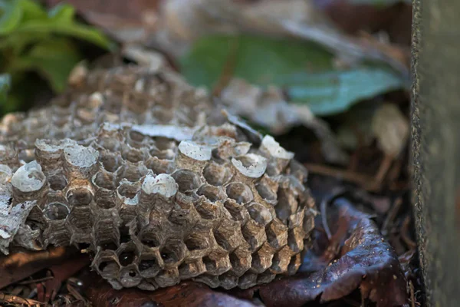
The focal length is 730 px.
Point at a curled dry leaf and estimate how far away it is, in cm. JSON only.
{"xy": [279, 115], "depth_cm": 16.2}
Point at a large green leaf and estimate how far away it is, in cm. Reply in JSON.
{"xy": [288, 71], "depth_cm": 18.2}
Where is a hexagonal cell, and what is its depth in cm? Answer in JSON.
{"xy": [250, 165], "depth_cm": 12.4}
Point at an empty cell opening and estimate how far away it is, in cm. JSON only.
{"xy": [186, 179], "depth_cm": 12.0}
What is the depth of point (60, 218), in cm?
11.6
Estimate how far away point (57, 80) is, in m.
0.165
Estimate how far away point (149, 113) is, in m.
0.143
